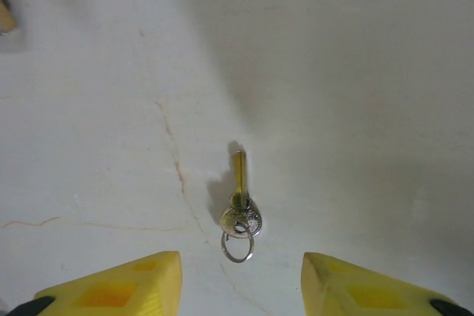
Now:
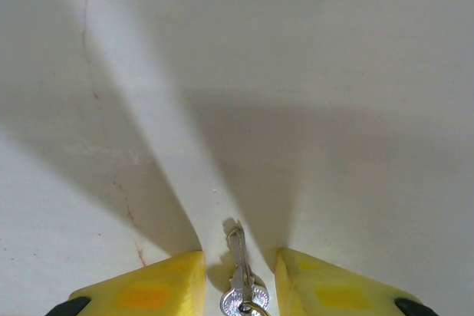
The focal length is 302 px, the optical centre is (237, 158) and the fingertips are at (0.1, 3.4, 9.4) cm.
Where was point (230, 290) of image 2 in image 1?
[229, 207]
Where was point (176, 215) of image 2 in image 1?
[198, 130]
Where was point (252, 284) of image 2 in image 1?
[248, 206]
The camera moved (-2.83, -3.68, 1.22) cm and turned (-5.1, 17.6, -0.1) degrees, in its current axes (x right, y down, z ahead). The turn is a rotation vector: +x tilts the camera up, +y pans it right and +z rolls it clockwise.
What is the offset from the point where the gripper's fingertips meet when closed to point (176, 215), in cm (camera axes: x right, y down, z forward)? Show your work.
In image 1: (198, 130)
Lens distortion: small
Corrected for the turn = (198, 130) rotated by (5.1, -17.6, 0.1) degrees = (95, 98)
Shift in y = 98 − 215 = -117 px
Pixels from centre = 98 − 158 = -60 px
Depth = (focal length × move down − pixels from centre × move ahead) / shift = (302 × (-3.68) − (-60) × 1.22) / (-117) = (-1111.36 − (-73.2)) / (-117) = -1038.16 / (-117) = 8.9 cm
Right of the camera = (x − centre x) × depth / focal length = (176 − 237) × 8.9 / 302 = -1.8 cm
Down from the camera = (y − centre y) × depth / focal length = (215 − 158) × 8.9 / 302 = 1.7 cm
Offset = (right, down, depth) − fingertips = (-1.8, 1.7, 8.9) − (0.1, 3.4, 9.4) = (-1.9, -1.7, -0.5) cm
Would closing now pinch that exact spot? maybe
